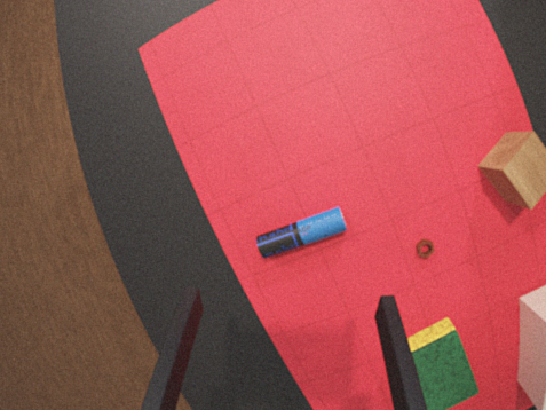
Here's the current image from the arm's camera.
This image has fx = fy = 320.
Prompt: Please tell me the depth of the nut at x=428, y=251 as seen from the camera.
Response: ~223 mm.

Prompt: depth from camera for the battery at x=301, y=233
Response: ~222 mm.

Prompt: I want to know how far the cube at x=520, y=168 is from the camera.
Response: ~168 mm.

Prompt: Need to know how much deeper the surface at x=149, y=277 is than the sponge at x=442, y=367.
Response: ~56 mm.

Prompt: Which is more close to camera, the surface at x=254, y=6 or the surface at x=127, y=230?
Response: The surface at x=254, y=6.

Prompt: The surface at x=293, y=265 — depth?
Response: ~246 mm.

